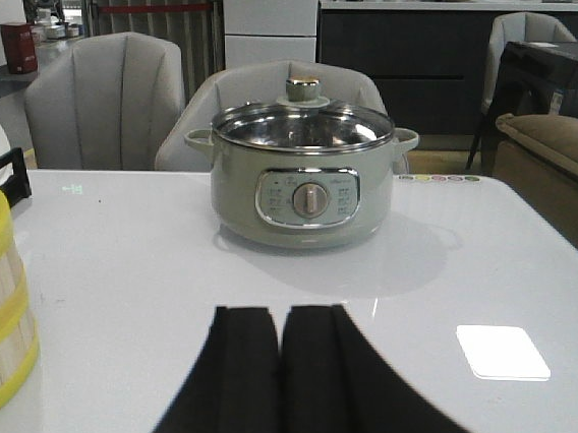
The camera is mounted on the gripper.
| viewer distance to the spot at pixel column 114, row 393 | 41.0 centimeters. |
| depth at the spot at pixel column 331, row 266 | 59.9 centimeters. |
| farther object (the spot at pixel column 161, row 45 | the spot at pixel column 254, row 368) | The spot at pixel column 161, row 45. |
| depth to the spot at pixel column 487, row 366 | 44.9 centimeters. |
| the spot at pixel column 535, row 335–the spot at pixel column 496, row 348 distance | 4.9 centimeters. |
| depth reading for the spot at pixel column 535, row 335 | 49.1 centimeters. |
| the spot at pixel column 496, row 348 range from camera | 47.3 centimeters. |
